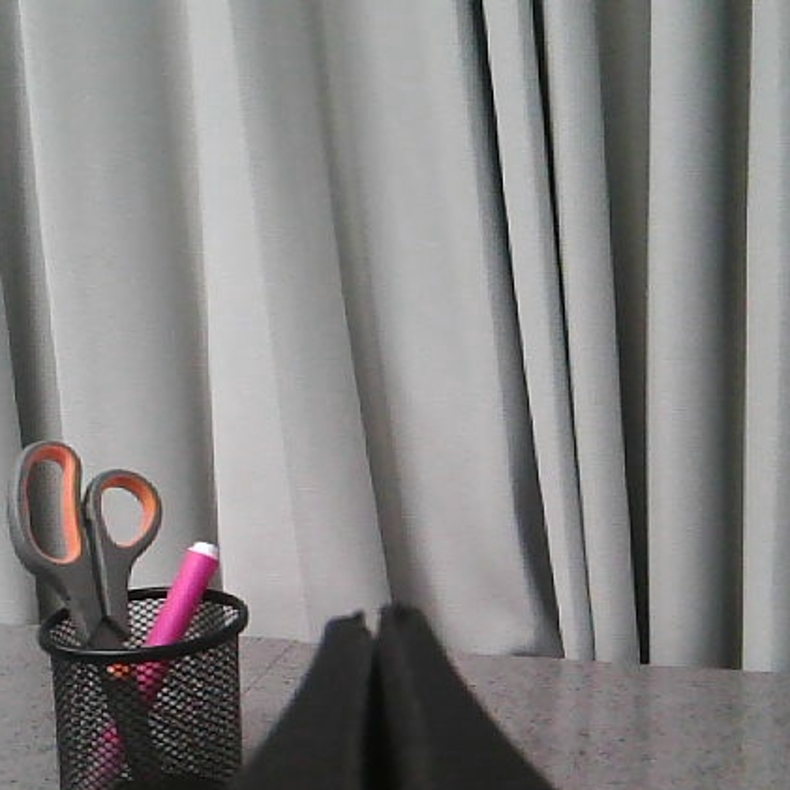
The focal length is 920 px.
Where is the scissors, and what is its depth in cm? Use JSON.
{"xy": [91, 573], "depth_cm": 42.8}
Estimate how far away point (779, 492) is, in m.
0.58
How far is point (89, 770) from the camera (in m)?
0.39
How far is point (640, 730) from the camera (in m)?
0.51
